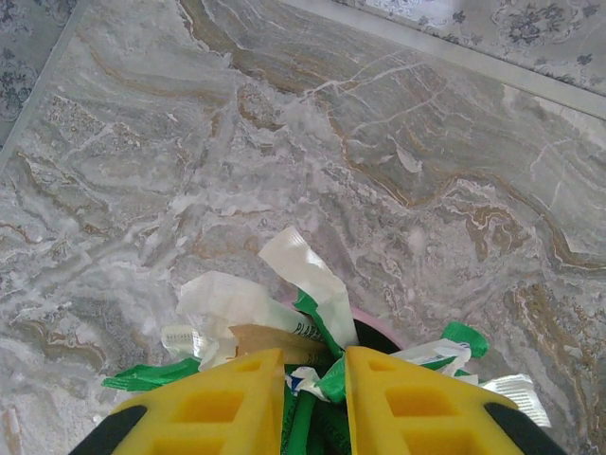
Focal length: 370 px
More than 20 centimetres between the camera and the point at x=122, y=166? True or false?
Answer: true
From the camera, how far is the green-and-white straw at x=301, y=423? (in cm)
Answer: 15.2 centimetres, roughly.
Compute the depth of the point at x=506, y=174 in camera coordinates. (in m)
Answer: 0.327 metres.
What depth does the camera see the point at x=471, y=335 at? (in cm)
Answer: Estimated at 11.2 centimetres.
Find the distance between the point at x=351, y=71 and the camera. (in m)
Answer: Close to 0.341 metres.
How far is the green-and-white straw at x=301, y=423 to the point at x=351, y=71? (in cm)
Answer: Just about 29.6 centimetres.
